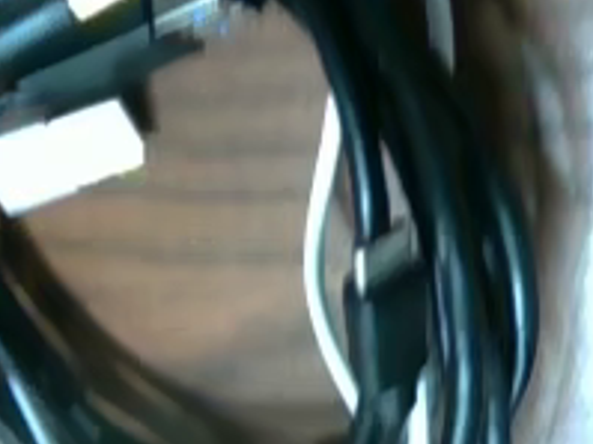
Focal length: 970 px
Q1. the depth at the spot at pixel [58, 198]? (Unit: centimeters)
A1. Estimated at 18.8 cm.

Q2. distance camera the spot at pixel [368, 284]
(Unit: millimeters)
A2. 131 mm or so.

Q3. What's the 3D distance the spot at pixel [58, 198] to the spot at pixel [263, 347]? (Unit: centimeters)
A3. Roughly 4.8 cm.

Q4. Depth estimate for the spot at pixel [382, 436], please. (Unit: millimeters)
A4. Somewhere near 149 mm.

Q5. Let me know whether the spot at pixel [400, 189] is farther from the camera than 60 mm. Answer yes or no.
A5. Yes

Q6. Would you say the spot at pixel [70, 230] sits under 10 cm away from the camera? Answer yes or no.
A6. No

